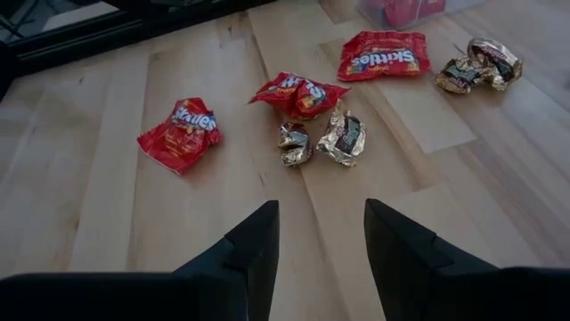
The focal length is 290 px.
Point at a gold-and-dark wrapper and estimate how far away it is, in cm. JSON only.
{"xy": [341, 143], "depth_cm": 21.3}
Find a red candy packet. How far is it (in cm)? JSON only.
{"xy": [175, 143], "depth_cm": 25.4}
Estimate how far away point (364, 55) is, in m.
0.281
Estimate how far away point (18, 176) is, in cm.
27.8
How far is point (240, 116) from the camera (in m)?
0.275
